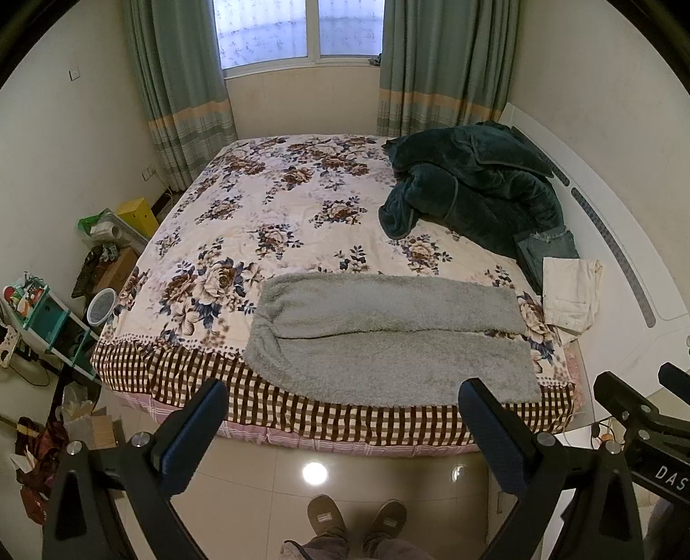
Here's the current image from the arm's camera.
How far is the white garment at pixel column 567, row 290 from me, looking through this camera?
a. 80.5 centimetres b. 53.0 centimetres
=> a. 80.5 centimetres
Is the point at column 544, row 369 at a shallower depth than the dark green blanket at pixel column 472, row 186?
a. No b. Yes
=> b. Yes
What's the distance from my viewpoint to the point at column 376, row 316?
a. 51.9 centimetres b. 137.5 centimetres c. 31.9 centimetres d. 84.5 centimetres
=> d. 84.5 centimetres
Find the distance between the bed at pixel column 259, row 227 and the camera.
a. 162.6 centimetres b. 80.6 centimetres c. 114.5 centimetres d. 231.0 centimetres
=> c. 114.5 centimetres
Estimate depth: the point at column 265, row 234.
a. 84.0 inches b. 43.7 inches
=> b. 43.7 inches
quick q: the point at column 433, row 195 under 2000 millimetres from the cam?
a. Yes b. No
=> a. Yes
